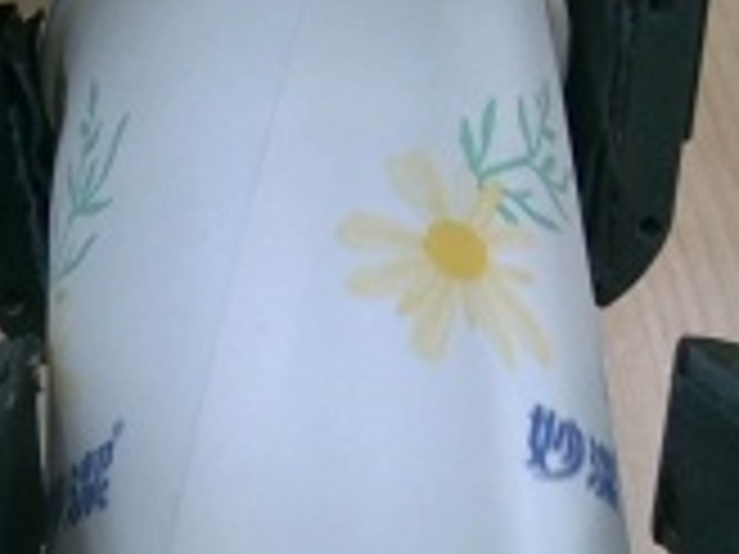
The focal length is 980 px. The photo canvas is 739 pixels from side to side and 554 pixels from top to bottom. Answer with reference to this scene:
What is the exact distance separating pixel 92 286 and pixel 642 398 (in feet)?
0.471

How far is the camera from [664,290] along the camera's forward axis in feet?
0.700

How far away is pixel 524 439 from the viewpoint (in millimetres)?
75

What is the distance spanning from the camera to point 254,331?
0.074 metres

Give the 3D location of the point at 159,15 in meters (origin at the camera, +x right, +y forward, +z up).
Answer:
(-0.019, 0.088, 0.023)

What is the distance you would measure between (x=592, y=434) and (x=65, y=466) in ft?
0.143

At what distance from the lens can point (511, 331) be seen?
78mm

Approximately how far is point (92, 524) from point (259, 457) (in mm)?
16

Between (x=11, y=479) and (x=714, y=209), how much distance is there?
18.4 cm

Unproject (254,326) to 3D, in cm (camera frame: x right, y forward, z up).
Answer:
(-0.9, 7.4, -0.4)

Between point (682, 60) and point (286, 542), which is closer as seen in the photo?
point (286, 542)

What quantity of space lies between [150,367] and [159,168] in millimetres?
17

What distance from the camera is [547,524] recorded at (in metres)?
0.073

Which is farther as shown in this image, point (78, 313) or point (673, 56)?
point (673, 56)

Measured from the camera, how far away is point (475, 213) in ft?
0.264

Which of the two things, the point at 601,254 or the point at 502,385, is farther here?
the point at 601,254

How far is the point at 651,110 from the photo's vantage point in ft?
0.409

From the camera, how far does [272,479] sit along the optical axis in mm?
70

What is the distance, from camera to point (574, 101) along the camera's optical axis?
128 mm

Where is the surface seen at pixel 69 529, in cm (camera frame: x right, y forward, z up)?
(-2.5, 7.7, -2.1)
